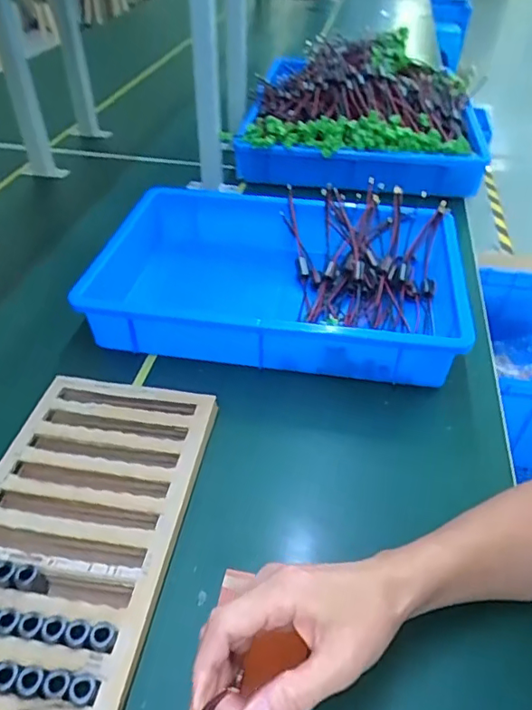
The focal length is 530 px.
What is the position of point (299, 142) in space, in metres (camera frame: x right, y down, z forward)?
(0.053, -0.332, 0.822)

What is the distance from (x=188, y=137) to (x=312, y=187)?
227 mm

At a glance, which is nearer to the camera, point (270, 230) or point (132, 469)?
point (132, 469)

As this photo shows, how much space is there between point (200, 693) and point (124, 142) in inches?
37.75

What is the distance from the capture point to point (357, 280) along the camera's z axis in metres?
0.664

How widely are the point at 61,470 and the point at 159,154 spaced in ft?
2.268

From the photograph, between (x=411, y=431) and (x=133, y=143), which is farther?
(x=133, y=143)

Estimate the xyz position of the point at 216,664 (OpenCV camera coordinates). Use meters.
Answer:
(-0.028, 0.176, 0.300)

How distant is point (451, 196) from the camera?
0.889 meters

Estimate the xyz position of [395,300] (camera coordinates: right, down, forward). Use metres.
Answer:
(0.164, -0.069, 0.663)

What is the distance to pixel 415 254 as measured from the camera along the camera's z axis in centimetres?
73.3

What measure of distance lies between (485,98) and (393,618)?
86.99 inches

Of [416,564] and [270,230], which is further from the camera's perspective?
[270,230]

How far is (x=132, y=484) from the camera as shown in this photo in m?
0.468

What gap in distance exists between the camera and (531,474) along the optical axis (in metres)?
1.116

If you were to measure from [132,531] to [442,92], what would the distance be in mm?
928

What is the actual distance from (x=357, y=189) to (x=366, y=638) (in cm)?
73.2

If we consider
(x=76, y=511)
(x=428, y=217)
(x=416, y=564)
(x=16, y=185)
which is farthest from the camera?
(x=16, y=185)

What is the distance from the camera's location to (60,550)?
42.5cm

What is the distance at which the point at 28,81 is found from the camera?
2.660 feet

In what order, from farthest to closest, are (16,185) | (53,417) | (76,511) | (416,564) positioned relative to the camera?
(16,185) → (53,417) → (76,511) → (416,564)

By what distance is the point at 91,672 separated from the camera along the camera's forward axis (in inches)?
14.04

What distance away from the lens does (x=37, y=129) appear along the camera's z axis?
86.7cm
